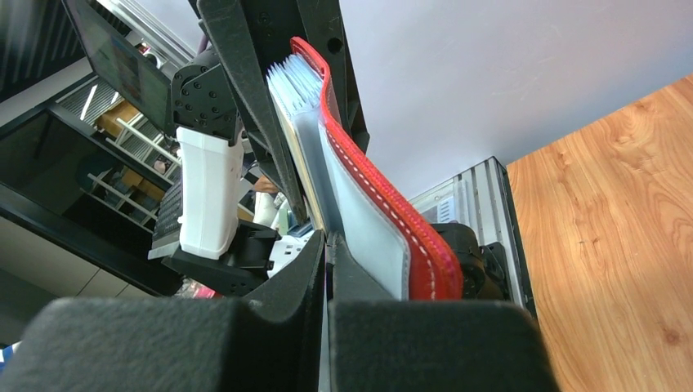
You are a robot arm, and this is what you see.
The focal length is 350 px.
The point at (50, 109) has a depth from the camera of 360.4 cm.
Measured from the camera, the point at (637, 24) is 48.3 cm away.
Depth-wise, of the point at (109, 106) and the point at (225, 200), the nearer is the point at (225, 200).
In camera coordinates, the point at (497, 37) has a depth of 53.2 cm.
